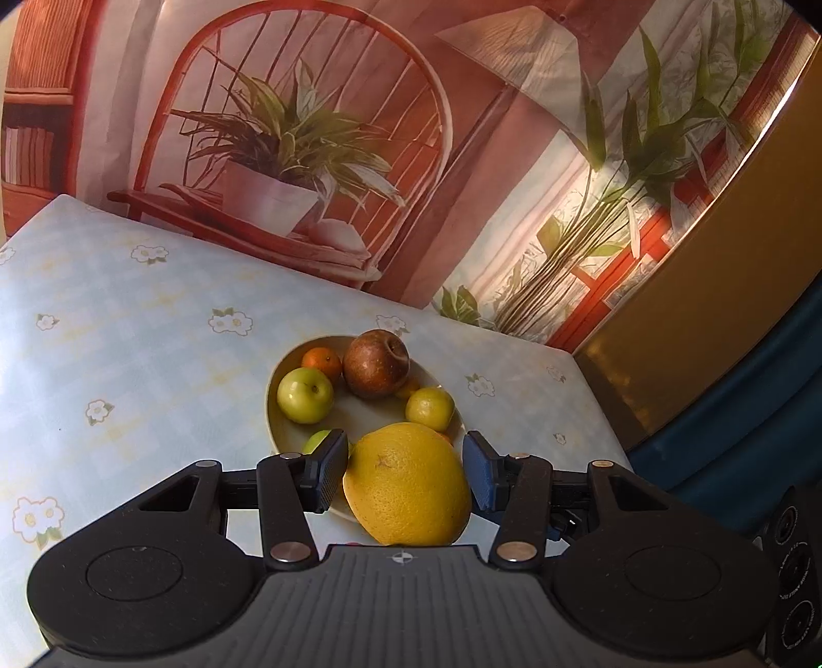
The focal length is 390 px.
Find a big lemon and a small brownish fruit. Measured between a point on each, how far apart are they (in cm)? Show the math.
Big lemon: at (404, 481), depth: about 13.6 cm
Small brownish fruit: at (375, 360), depth: about 33.7 cm
Offset in the image plane: about 4.5 cm
Depth offset = 33.7 - 13.6 = 20.1 cm
Straight-line distance = sqrt(offset in the image plane^2 + depth offset^2) = sqrt(4.5^2 + 20.1^2) = 20.6 cm
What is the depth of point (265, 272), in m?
0.43
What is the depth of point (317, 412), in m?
0.30
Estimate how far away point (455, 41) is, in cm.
35.6
